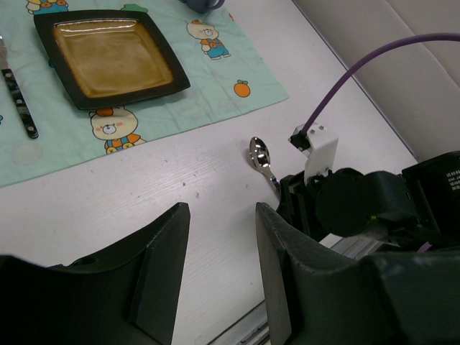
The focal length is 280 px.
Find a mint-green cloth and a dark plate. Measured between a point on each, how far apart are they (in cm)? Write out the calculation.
Mint-green cloth: pixel (66, 144), depth ≈ 39.4 cm
Dark plate: pixel (112, 57), depth ≈ 47.9 cm
Difference across the image ≈ 16.1 cm
Depth difference = 47.9 − 39.4 = 8.5 cm
Total distance = √(difference across the image² + depth difference²) = √(16.1² + 8.5²) = 18.2 cm
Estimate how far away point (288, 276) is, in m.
0.068
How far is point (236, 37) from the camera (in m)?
0.630
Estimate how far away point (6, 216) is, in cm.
33.3
